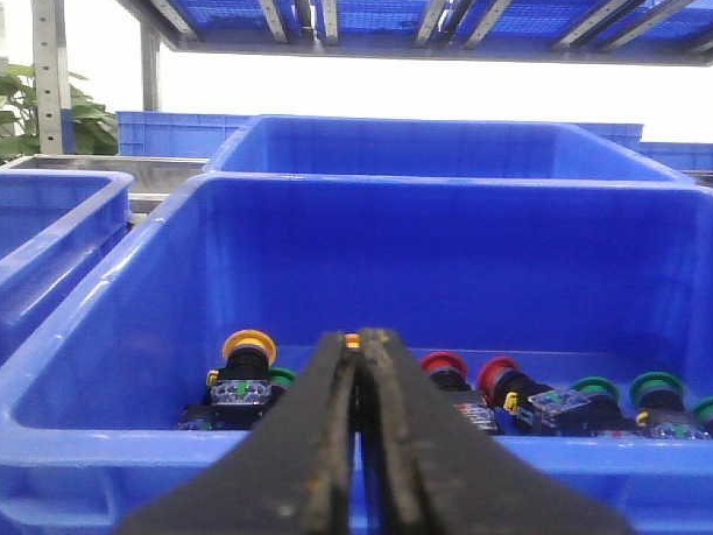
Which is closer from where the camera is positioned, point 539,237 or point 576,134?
point 539,237

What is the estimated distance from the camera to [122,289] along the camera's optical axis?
0.974ft

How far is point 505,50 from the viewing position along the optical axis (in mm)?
2070

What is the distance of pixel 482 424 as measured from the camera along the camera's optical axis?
0.359 m

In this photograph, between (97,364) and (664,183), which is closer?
(97,364)

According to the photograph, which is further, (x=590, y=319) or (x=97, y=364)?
(x=590, y=319)

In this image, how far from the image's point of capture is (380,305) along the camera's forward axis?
509 millimetres

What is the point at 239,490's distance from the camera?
6.2 cm

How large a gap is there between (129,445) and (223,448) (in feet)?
0.094

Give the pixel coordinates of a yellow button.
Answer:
(249,345)

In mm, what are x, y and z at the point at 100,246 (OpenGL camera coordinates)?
(-178, 15, -399)

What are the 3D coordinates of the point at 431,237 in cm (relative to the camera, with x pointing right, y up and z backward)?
(6.4, 2.6, -48.2)

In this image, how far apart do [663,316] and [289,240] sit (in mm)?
334

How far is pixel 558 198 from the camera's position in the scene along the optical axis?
0.470 m

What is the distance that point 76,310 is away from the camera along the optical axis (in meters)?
0.259

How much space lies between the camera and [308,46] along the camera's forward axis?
6.752ft

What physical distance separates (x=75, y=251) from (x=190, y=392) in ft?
0.431

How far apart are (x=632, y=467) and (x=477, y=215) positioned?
1.029 ft

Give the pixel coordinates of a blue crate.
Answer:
(75,428)
